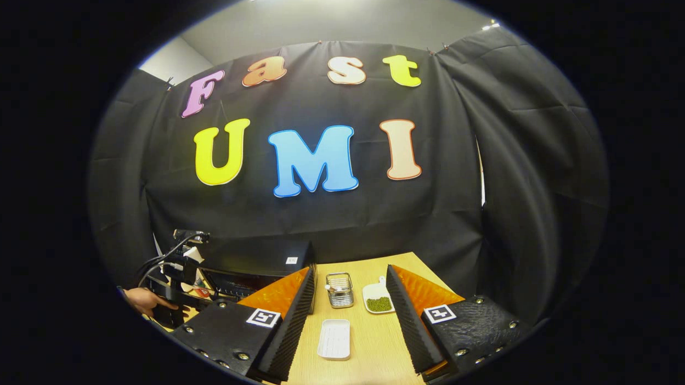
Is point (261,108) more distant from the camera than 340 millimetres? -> yes
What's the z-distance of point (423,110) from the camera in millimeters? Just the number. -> 686
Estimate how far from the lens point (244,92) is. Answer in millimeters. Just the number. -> 607
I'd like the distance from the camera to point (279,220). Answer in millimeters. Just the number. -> 680
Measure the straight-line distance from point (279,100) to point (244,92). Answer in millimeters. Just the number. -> 208
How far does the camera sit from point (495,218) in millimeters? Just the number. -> 571
